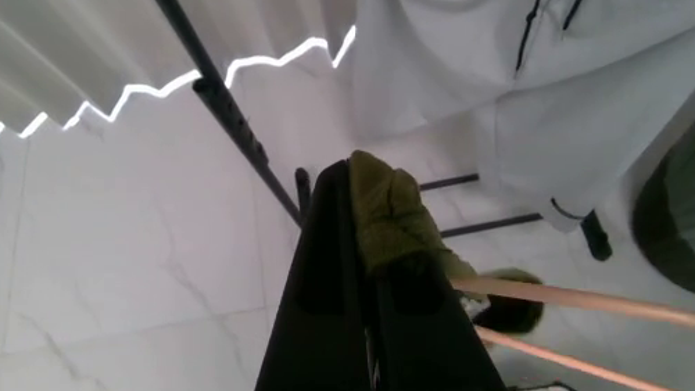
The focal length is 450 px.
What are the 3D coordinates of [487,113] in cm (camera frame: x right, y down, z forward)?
(23.1, -13.8, 76.4)

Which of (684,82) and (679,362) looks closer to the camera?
(684,82)

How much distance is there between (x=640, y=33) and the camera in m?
0.442

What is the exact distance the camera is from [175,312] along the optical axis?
4.036 ft

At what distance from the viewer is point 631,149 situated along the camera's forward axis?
60.4 centimetres

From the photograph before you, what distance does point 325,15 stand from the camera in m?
1.361

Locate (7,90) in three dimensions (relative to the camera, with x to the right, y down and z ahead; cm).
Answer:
(-109.0, -33.6, 133.3)

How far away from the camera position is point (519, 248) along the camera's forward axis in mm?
1221

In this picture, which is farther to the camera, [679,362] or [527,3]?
[679,362]

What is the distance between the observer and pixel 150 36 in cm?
129.1

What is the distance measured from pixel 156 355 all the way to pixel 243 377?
0.257m

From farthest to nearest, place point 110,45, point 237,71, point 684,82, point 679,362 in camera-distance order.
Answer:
point 237,71 > point 110,45 > point 679,362 > point 684,82

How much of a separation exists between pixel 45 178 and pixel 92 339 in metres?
0.599

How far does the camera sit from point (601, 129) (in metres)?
0.608

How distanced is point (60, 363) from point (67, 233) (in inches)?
15.50

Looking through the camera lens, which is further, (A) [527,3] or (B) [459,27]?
(B) [459,27]

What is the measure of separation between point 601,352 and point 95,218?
1.455m

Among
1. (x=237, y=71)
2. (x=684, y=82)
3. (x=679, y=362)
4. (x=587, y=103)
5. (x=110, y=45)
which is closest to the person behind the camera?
(x=684, y=82)

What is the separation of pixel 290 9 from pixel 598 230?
1.044 meters

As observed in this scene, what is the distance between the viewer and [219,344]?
1.188 m

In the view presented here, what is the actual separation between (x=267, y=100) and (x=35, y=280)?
0.918m

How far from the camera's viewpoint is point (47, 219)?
4.521ft

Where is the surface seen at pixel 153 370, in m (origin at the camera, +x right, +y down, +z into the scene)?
(-0.525, 0.475, 1.176)
